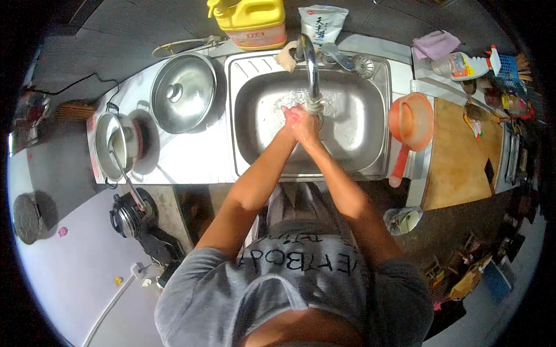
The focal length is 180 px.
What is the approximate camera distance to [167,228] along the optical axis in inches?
39.82

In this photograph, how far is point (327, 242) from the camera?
0.872 feet

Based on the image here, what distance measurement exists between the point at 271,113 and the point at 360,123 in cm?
34.5

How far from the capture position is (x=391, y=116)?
0.446 metres

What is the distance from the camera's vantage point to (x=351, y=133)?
0.646 meters

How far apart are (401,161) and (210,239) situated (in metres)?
0.505

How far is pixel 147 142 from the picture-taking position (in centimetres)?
56.9

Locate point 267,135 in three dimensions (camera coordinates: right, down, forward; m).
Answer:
(-0.047, -0.147, 0.668)

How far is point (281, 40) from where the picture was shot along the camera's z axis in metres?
0.381

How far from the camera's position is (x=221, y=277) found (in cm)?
19.0

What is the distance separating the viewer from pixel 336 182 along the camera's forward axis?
15.90 inches

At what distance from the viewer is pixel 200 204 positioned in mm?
1406

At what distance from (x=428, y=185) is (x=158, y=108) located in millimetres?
1022

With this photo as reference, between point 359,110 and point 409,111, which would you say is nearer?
point 409,111

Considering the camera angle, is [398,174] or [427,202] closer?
[398,174]

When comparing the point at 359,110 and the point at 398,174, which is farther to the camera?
the point at 359,110

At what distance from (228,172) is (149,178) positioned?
396 millimetres

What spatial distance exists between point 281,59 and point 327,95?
259 millimetres

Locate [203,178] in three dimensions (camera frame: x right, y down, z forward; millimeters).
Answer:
(-275, 17, 599)

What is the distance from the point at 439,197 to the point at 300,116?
664 mm

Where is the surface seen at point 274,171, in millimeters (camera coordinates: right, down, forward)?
(-14, -6, 411)
